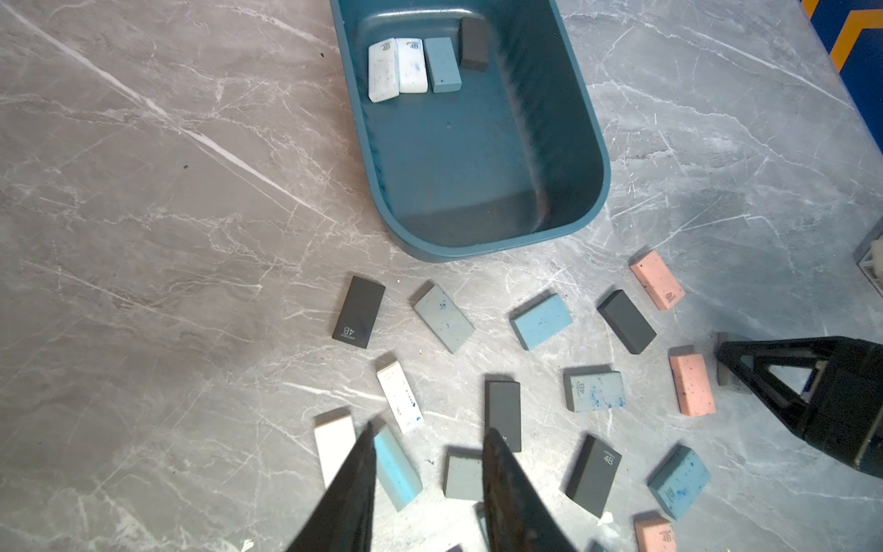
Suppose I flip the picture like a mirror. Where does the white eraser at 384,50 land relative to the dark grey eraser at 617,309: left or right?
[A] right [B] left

A

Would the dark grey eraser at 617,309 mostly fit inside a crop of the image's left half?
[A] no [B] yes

A

